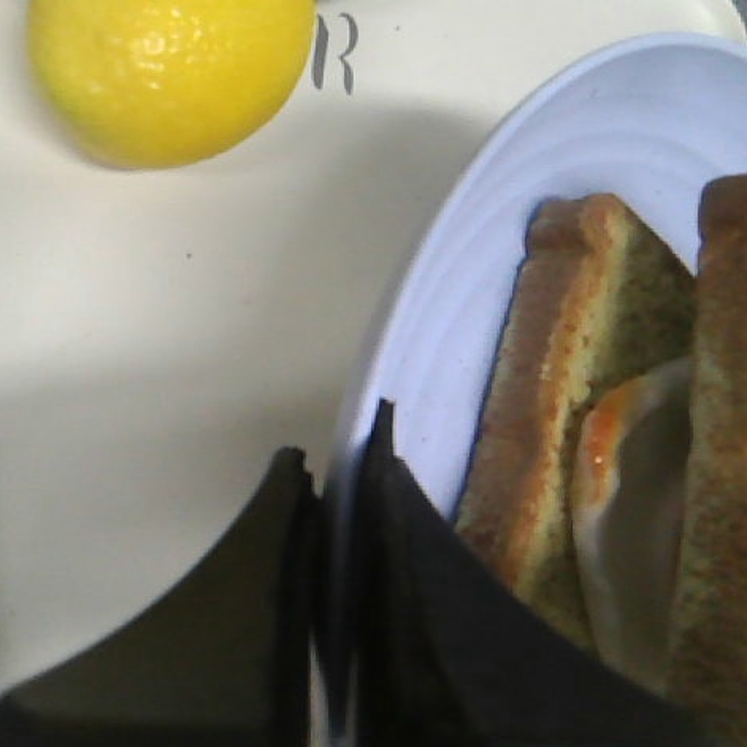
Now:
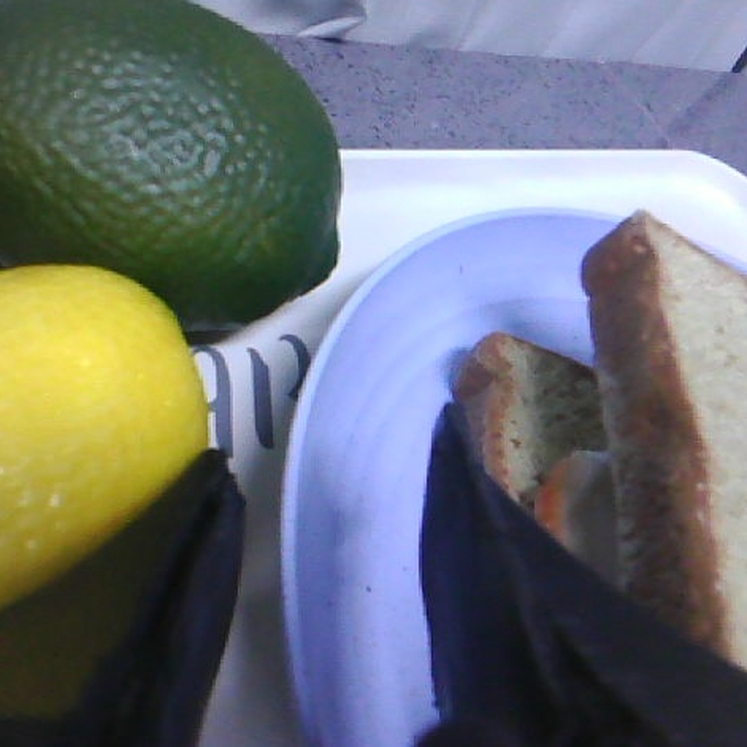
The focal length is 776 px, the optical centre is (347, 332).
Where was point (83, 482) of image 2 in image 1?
[236, 41]
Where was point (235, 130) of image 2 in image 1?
out of view
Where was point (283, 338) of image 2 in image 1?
[341, 15]
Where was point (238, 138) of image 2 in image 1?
out of view
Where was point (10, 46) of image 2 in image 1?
out of view
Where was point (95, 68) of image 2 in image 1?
out of view
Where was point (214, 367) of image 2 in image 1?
hidden
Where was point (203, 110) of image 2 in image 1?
out of view
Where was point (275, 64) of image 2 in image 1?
out of view
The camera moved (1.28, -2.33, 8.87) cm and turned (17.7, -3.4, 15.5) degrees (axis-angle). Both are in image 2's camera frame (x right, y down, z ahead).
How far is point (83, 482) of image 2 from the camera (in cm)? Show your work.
In image 1: (236, 41)
Lens distortion: small
With the camera's turn undone = (236, 41) rotated by (-17.7, 3.4, -15.5) degrees = (250, 323)
Disparity in x = 250 - 83 = 167 px
Pixels from centre = 250 - 347 = -97 px
Depth = (focal length * move right - pixels from centre * move ahead) / disparity = (776 * 1.28 - (-97) * 8.87) / 167 = (993.28 - (-860.39)) / 167 = 1853.67 / 167 = 11.1 cm
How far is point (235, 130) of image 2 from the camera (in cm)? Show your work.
In image 1: out of view, so can't triangulate
Estimated depth ~ 15.1 cm
